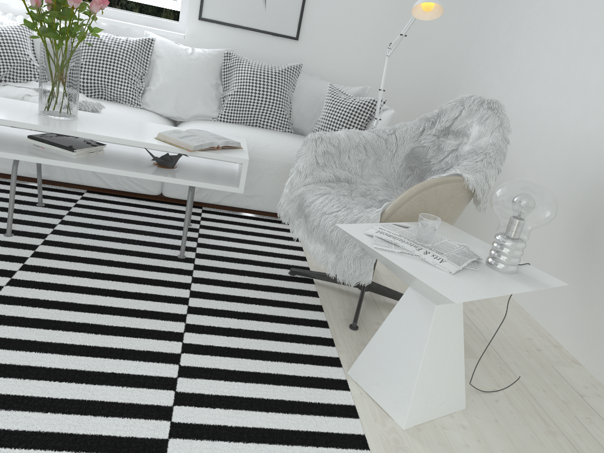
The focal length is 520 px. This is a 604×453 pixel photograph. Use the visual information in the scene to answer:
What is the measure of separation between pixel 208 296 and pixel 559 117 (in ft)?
6.25

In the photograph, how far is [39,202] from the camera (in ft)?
8.73

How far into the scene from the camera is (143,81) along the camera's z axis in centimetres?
333

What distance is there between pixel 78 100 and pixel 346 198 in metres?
1.29

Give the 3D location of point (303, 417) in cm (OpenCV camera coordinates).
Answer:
(0, 57, 155)

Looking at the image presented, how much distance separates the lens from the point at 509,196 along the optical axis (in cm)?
146

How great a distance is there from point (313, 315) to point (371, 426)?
2.10 ft

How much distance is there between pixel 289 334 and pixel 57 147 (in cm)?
130

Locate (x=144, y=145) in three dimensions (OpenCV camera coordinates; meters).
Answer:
(-0.67, -0.34, 2.21)

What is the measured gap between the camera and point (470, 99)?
93.4 inches

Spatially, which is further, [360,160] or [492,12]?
[492,12]

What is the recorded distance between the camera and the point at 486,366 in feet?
6.71

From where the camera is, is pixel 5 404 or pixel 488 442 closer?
pixel 5 404

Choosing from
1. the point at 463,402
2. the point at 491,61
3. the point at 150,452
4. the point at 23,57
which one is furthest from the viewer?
the point at 491,61

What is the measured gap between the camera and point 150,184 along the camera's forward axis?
2.98 m

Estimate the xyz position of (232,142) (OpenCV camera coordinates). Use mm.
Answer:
(-321, -386, 2403)

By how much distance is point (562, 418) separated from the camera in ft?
5.96

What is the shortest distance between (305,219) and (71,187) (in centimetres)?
153

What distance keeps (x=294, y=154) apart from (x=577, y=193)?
1.50 meters

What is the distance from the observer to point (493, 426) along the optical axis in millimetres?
1701

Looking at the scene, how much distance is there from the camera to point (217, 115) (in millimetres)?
3346

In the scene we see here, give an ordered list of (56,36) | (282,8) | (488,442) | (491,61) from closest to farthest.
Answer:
(488,442), (56,36), (491,61), (282,8)

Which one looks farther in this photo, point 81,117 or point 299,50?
point 299,50
